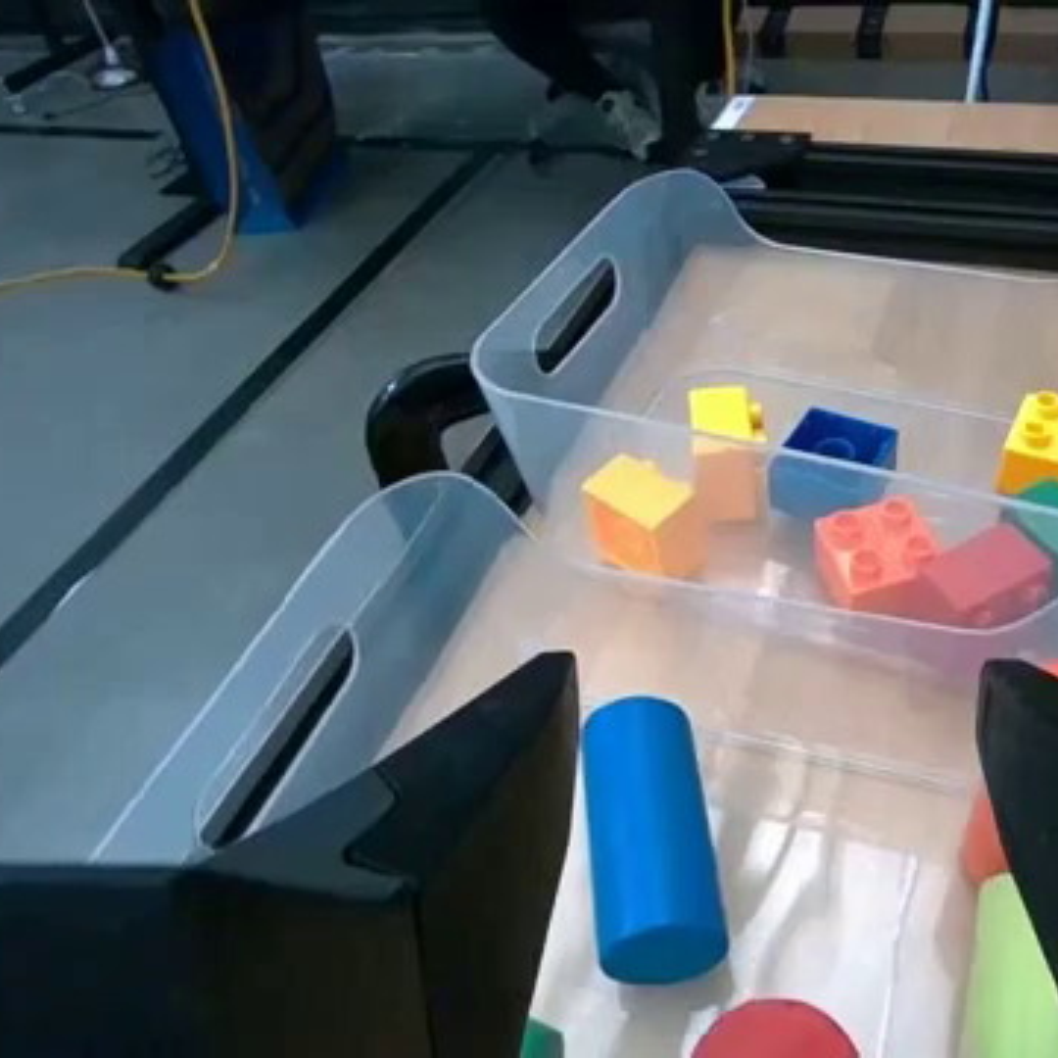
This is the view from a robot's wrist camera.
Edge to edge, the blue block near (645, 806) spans 28 millimetres.
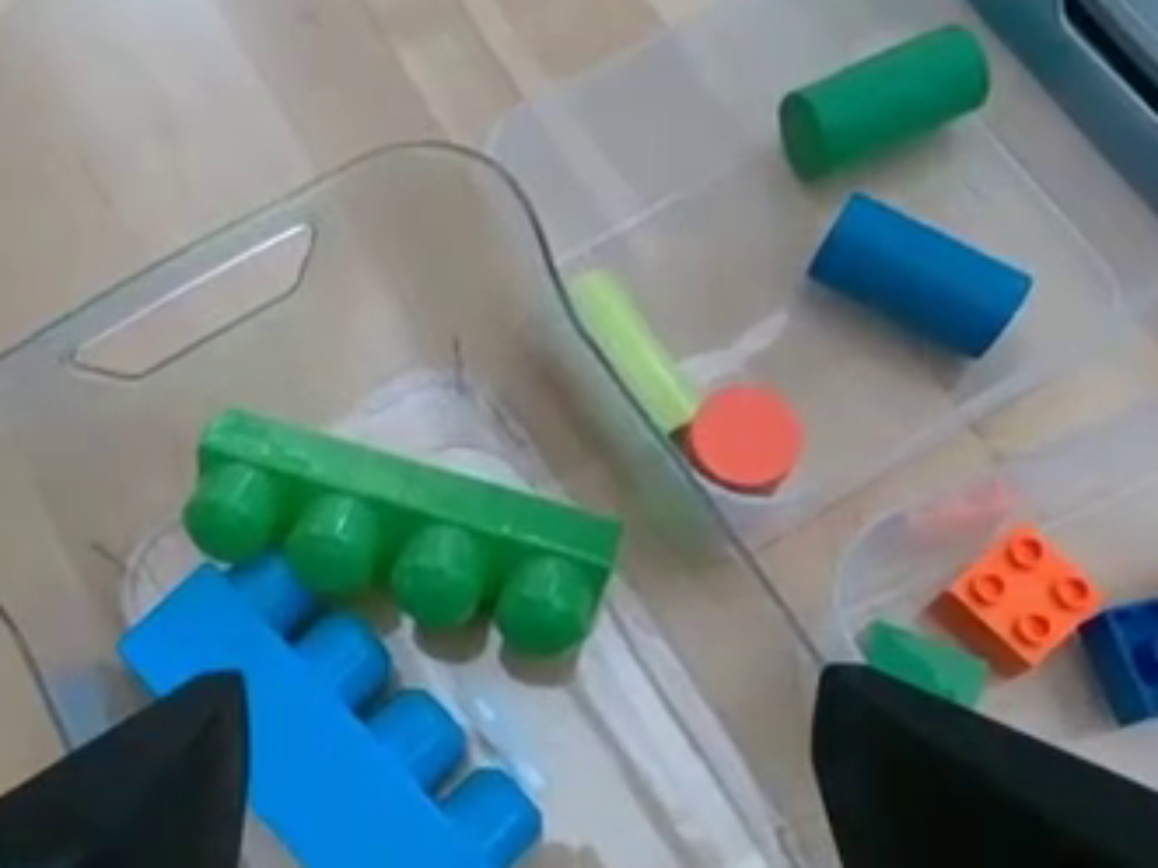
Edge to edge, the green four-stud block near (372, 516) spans 37 millimetres.
